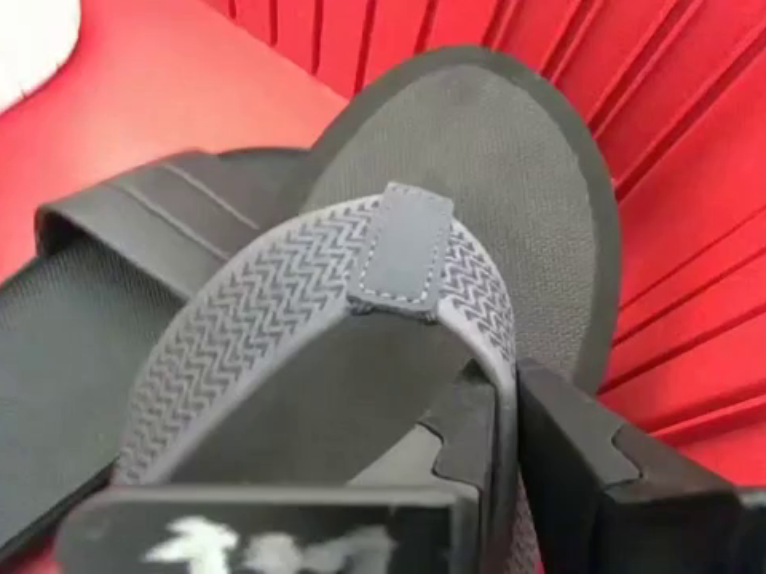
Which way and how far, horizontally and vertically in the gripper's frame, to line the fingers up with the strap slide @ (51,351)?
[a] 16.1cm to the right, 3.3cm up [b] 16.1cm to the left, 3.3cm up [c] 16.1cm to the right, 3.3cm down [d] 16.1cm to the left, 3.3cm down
[d]
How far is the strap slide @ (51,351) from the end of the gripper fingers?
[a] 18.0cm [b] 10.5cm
[a]
